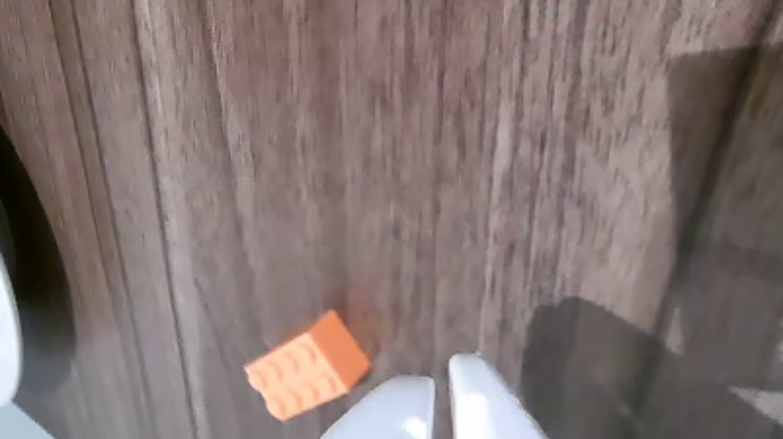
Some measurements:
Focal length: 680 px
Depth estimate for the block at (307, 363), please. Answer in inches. 6.9in
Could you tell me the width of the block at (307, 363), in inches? 0.7in
